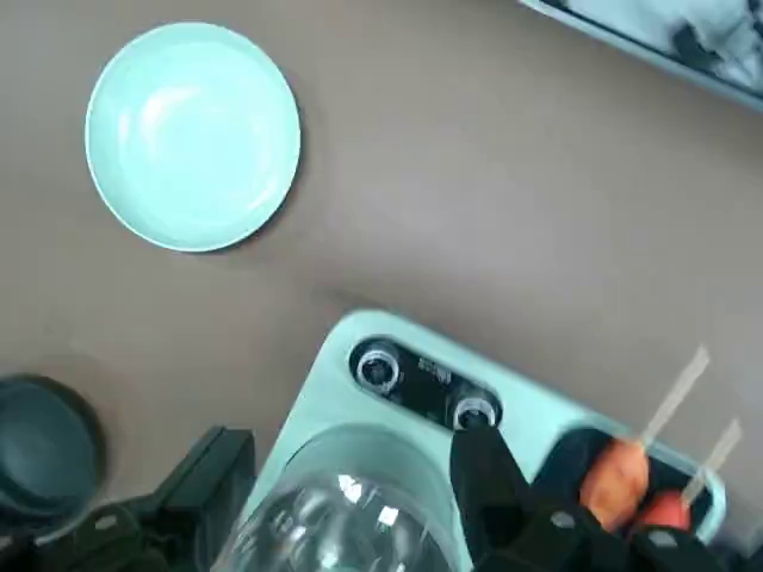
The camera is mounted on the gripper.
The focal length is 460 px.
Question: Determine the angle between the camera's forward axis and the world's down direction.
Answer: 7 deg

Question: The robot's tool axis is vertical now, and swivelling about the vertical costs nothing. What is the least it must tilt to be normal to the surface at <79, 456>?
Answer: 15 deg

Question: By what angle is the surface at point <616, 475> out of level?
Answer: 26 deg

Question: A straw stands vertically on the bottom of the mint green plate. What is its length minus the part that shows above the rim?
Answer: 0.016 metres

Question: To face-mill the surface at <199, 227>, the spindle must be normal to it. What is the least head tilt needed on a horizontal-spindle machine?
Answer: 67 deg

